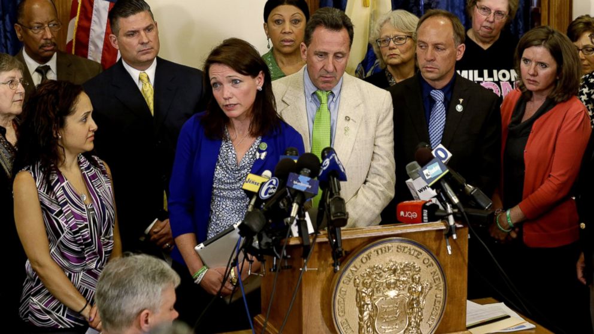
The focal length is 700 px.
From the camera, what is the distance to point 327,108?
10.1 feet

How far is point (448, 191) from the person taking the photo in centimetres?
209

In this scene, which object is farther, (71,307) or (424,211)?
(71,307)

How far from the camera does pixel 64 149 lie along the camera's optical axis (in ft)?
9.37

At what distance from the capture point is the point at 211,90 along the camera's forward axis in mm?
2855

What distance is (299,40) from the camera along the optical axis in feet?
13.6

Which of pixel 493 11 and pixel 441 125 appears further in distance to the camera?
pixel 493 11

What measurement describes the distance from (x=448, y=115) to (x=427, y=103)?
12 cm

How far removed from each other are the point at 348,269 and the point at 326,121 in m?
1.12

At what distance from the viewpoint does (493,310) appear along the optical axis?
256cm

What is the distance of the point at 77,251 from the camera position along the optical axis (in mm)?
2812

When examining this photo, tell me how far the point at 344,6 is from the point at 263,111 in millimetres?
2197

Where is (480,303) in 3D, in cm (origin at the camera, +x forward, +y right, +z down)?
(267, 70, 52)

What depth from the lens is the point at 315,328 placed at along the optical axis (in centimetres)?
206

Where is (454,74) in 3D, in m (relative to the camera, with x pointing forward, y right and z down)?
(3.36, 0.75, -0.44)

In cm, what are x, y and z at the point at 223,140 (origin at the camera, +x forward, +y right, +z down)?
(282, -30, -11)

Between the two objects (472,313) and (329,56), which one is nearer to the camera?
(472,313)

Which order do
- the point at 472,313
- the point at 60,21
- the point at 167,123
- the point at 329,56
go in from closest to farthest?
the point at 472,313
the point at 329,56
the point at 167,123
the point at 60,21

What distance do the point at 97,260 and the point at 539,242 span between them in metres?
2.07

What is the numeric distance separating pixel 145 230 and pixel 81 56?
134cm

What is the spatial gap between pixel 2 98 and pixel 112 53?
50.0 inches

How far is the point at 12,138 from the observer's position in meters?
3.20

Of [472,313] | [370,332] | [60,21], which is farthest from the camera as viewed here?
[60,21]
